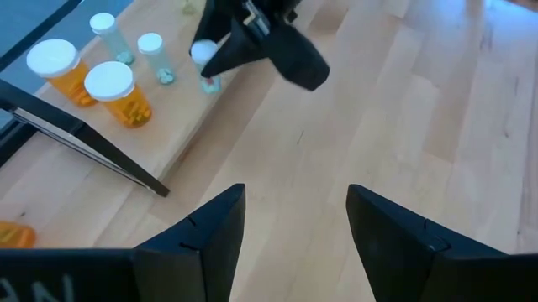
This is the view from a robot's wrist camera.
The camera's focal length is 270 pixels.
Does the gripper move away from the white cap located at (109, 82) when it travels right?
Yep.
To line up with the orange medicine bottle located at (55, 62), should the gripper slide right or left?
Left.
Does a forward translation of 110 mm carry the gripper's fingertips past the point level with the white cap located at (109, 82)?
Nope.
